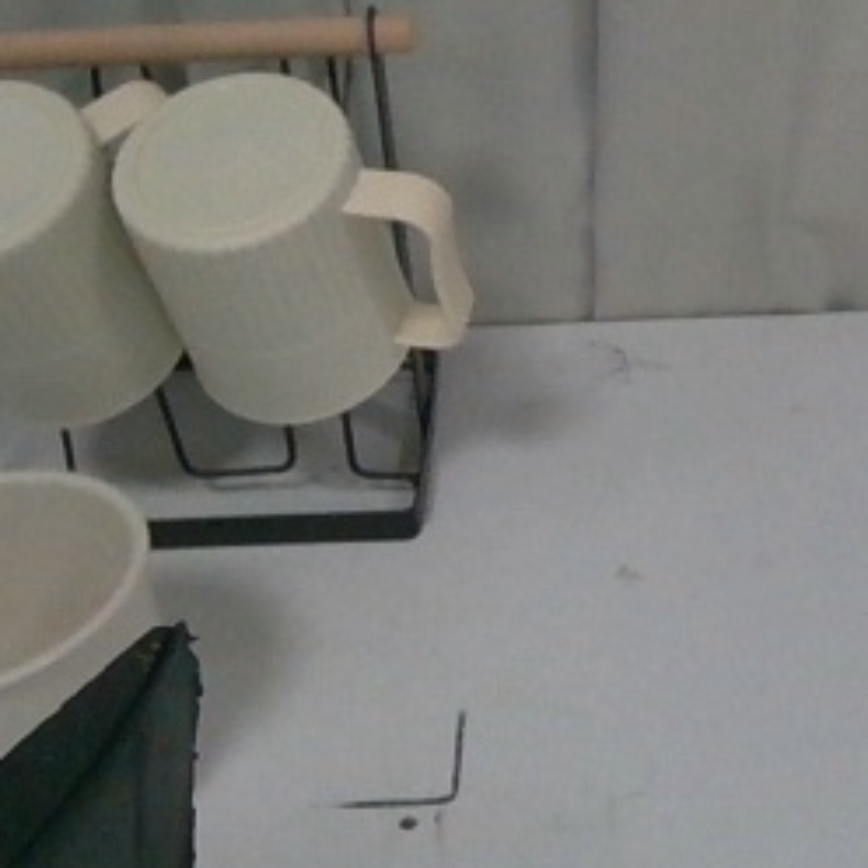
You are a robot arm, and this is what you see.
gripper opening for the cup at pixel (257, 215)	9.1 centimeters
